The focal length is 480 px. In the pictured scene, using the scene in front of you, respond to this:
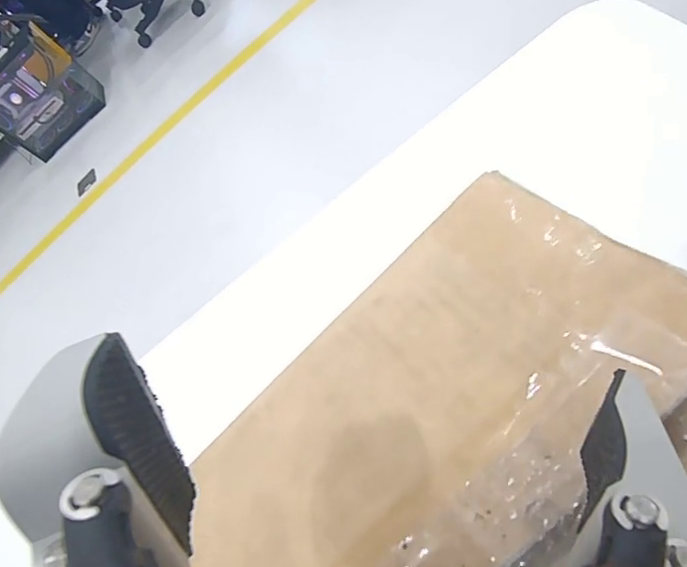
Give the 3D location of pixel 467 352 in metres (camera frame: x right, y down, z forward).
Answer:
(0.046, 0.025, 0.172)

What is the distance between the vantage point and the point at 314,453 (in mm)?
186

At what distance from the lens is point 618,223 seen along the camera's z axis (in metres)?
0.337

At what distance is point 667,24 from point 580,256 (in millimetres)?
355

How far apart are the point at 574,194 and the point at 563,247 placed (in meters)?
0.220

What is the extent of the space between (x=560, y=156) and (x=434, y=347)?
278 mm

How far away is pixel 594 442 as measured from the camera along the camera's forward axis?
106 mm

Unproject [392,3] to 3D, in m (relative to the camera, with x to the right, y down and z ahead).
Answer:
(0.171, -0.959, 1.742)

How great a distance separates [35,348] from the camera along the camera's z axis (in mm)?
1850

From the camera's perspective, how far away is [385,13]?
1728 mm

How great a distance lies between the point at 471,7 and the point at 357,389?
64.97 inches

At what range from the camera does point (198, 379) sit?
47.4cm

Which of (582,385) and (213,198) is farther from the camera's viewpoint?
(213,198)

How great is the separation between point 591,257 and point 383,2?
73.56 inches

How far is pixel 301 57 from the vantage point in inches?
73.14

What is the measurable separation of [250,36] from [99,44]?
1397mm

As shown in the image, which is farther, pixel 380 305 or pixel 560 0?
pixel 560 0

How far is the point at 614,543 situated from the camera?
0.072 metres

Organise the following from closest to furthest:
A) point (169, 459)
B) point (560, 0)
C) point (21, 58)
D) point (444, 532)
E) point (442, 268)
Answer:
point (169, 459) → point (444, 532) → point (442, 268) → point (560, 0) → point (21, 58)

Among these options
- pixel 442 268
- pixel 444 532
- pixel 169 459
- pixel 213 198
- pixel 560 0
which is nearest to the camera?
pixel 169 459

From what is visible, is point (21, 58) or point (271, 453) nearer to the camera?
point (271, 453)

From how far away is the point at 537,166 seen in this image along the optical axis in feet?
1.285

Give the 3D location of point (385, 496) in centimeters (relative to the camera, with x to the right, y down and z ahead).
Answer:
(1.5, 7.6, 16.2)
